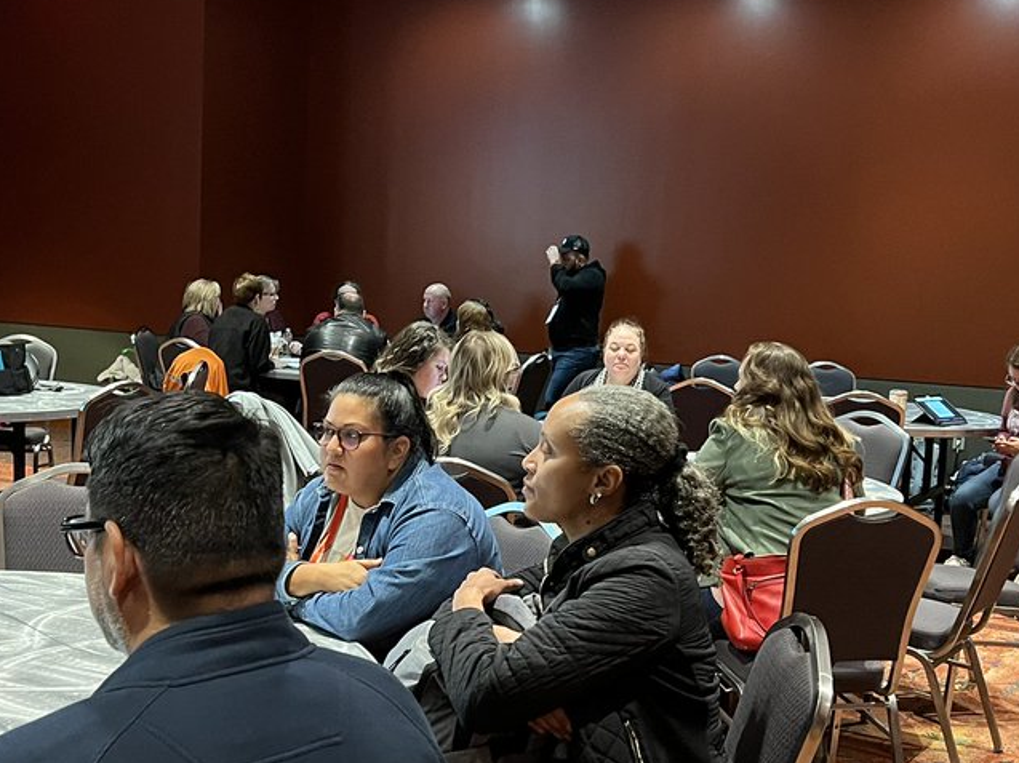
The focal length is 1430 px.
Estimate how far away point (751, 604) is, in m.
3.797
